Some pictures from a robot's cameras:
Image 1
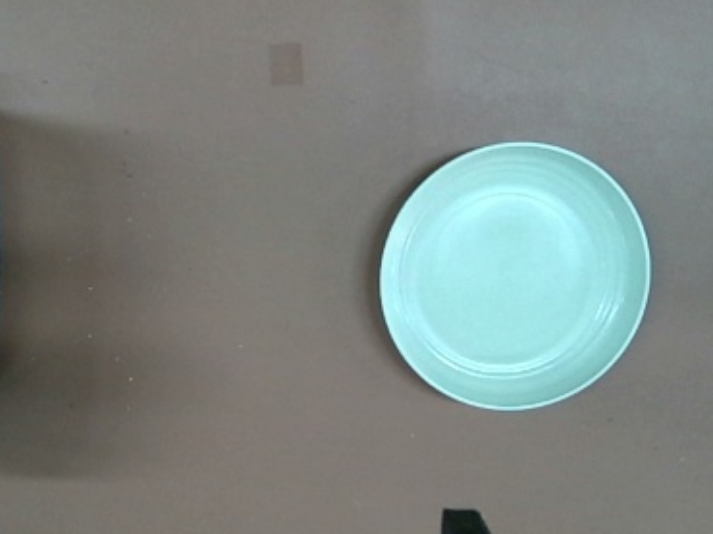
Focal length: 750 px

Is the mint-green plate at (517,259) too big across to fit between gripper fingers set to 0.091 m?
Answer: yes
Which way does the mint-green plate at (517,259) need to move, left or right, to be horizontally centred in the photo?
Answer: left
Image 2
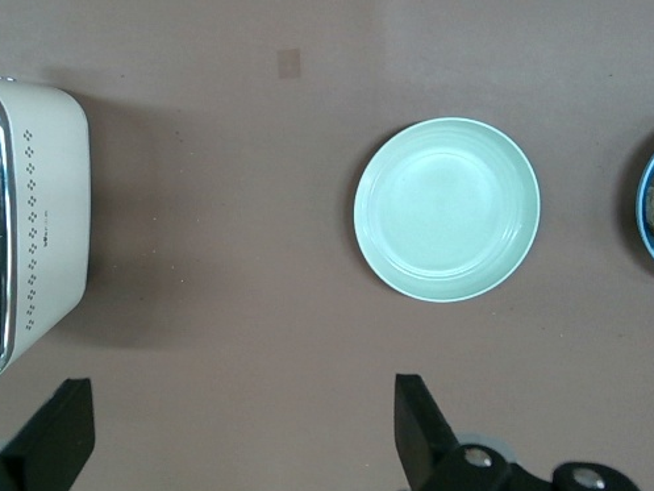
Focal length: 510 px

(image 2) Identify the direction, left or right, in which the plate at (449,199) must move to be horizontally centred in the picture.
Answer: left
